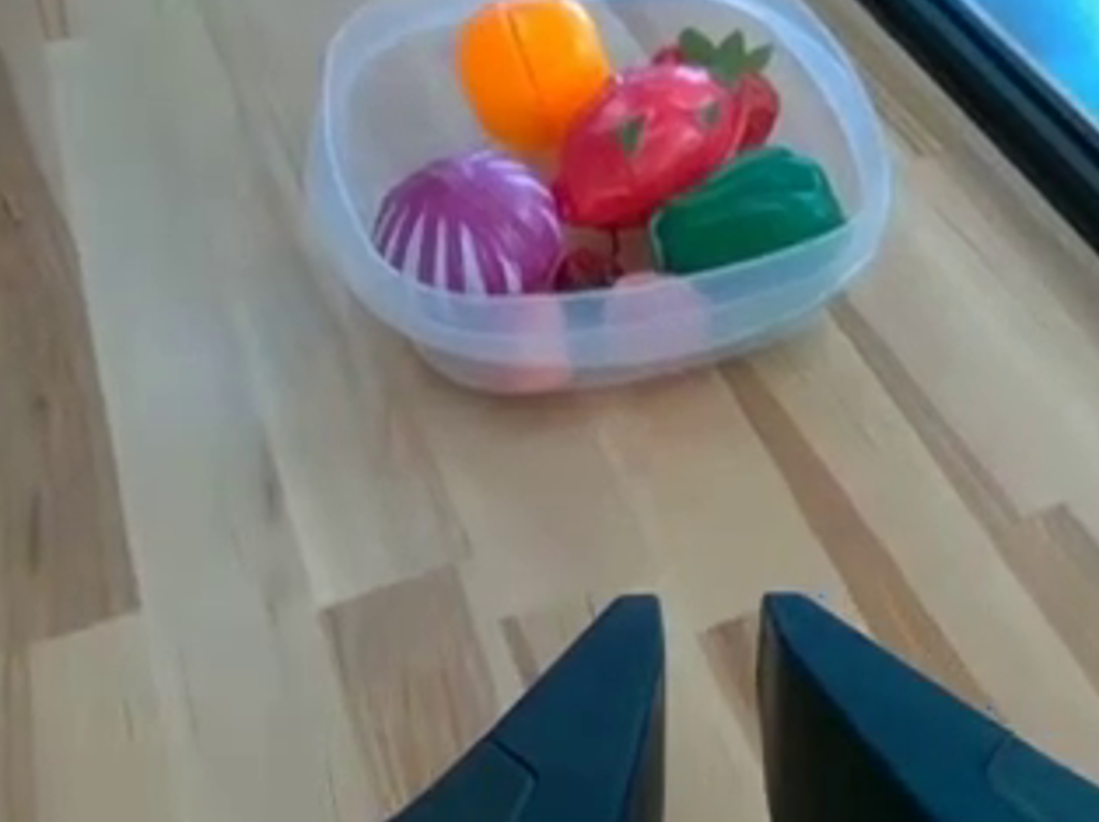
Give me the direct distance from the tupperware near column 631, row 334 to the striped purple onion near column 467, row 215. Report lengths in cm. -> I get 6.5 cm.
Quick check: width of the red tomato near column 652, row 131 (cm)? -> 3.8 cm wide.
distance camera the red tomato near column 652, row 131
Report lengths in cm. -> I'd say 35.3 cm.
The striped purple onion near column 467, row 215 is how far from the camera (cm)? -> About 34.2 cm from the camera.
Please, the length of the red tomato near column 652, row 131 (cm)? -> I'd say 6.4 cm.
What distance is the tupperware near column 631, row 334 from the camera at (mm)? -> Depth: 324 mm.
